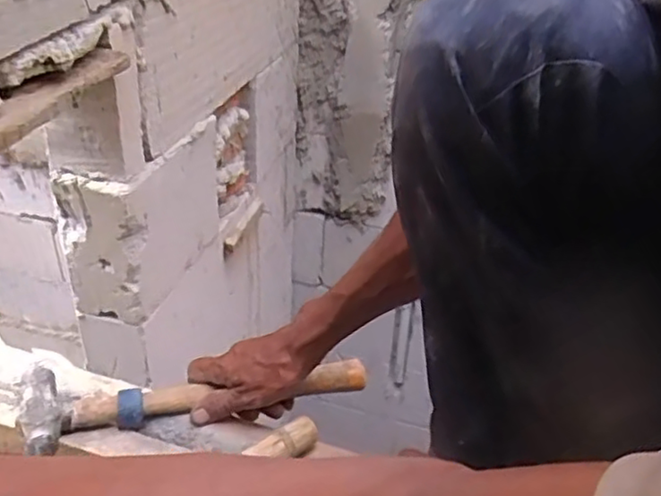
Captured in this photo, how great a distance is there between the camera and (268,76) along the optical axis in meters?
1.119

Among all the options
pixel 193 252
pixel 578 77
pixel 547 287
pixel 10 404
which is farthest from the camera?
pixel 193 252

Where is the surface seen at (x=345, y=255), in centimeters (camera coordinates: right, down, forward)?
(3.4, 1.7, 151.6)

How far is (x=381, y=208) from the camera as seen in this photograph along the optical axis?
55.54 inches

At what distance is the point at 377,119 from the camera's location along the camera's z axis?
1.283 meters

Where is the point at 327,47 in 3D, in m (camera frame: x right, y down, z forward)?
(-0.006, -0.378, 1.243)

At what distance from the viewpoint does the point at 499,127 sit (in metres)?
0.295

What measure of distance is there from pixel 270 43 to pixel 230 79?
0.181m

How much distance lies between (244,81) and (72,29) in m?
0.456

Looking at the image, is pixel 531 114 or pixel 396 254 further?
pixel 396 254

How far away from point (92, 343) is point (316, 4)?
720mm

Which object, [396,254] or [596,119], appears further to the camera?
[396,254]

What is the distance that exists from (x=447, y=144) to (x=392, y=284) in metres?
0.265

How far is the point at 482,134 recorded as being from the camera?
0.976ft

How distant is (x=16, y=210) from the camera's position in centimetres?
172.3

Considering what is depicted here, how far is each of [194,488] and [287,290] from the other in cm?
131.2

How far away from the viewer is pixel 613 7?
11.11 inches

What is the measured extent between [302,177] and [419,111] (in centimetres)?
111.7

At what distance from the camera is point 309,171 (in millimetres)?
1416

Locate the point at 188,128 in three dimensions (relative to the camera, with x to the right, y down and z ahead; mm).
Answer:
(-187, -158, 874)

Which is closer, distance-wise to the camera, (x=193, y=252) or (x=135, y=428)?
(x=135, y=428)

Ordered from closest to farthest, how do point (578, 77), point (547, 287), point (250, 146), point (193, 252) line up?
point (578, 77)
point (547, 287)
point (193, 252)
point (250, 146)

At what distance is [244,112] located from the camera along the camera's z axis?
1.060 metres
